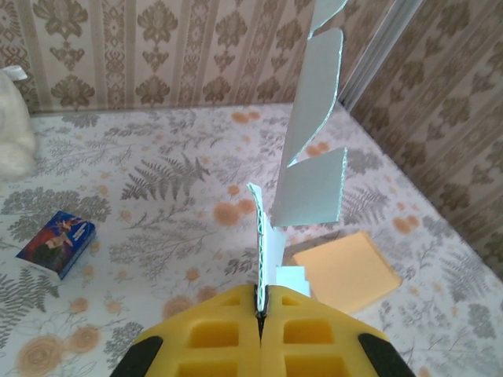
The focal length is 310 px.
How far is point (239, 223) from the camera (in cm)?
50.3
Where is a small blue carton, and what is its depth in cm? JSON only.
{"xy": [56, 242], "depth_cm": 36.6}
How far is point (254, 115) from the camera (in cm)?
71.0
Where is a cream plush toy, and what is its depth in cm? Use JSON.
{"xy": [12, 133], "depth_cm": 40.7}
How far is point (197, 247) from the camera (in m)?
0.452
